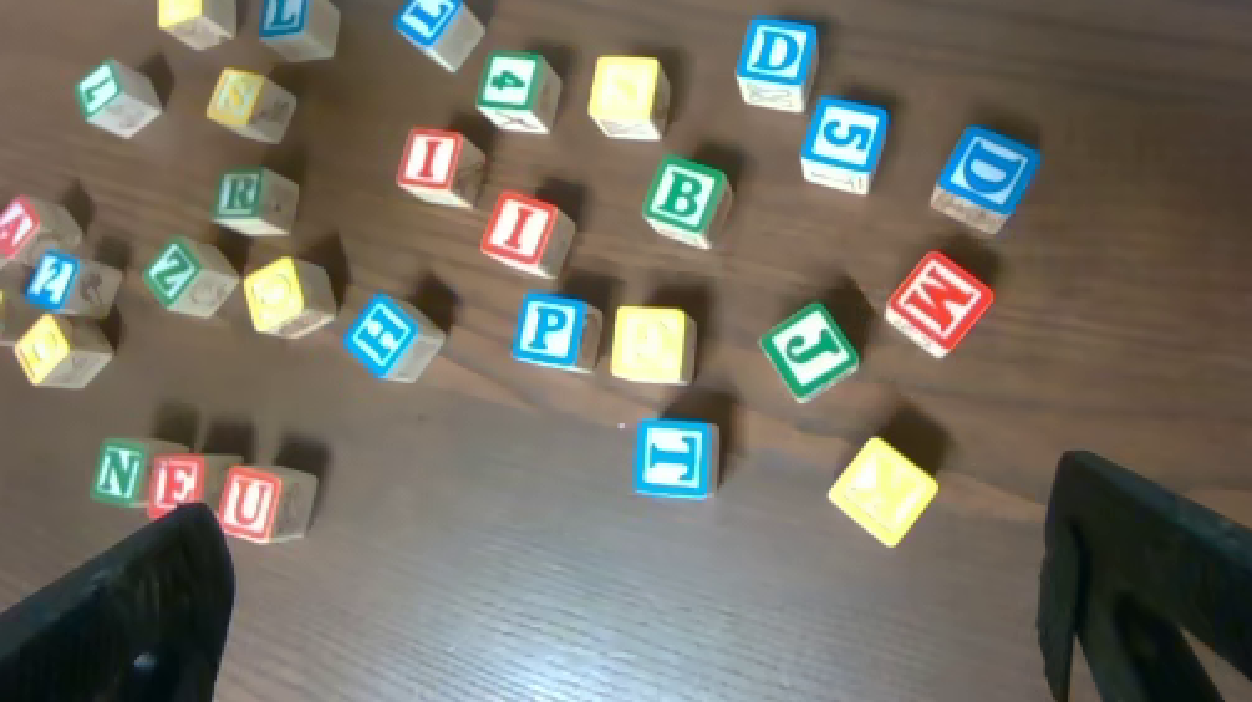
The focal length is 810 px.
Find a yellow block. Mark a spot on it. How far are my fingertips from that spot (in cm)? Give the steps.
Where the fingertips would meet: at (608, 547), depth ≈ 9.5 cm
Yellow block: at (884, 491), depth ≈ 30.6 cm
Forward = object depth - fingertip depth = 30.6 - 9.5 = 21.1 cm
Right of the fingertips ≈ 10.5 cm
Down from the fingertips ≈ 5.7 cm
Distance = √(forward² + right² + down²) = √(21.1² + 10.5² + 5.7²) = 24.2 cm
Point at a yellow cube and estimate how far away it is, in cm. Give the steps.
Pixel: (653, 329)
Edges: (612, 341), (692, 347)
Size in pixels = √((692 - 612)² + (347 - 341)²) = 80 px
Actual size ≈ 3.4 cm
Depth = focal length × actual size / size in pixels = 810 × 3.4 / 80 = 34.4 cm
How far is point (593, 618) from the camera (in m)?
0.354
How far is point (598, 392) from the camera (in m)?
0.377
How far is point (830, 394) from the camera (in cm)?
34.8
